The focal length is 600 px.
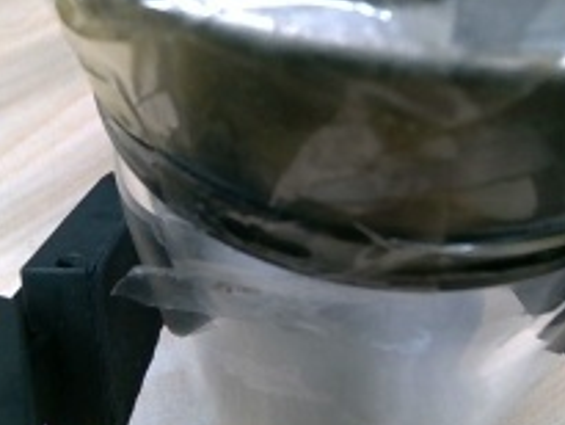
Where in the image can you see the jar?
(403, 258)

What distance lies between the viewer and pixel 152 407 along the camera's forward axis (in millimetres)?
170

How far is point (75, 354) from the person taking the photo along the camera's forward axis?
0.074 meters

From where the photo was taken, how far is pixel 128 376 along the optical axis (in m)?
0.082

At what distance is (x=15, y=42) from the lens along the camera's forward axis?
0.246m

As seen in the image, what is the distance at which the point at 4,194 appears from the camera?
0.209 metres

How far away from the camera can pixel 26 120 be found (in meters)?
0.225

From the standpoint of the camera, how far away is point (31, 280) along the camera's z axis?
0.072 metres

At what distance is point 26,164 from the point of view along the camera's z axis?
0.707ft
